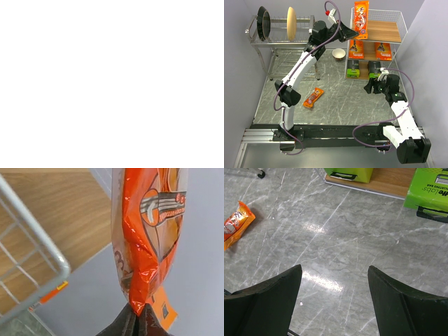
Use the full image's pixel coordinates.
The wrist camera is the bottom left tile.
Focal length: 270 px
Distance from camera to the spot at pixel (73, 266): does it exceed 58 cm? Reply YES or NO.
NO.
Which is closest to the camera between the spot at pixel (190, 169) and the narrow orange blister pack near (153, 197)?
narrow orange blister pack near (153, 197)
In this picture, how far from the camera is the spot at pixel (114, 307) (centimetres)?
72.2
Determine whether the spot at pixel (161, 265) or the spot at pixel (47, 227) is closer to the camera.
spot at pixel (161, 265)
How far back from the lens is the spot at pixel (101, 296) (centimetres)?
71.9
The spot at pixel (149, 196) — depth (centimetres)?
12.8
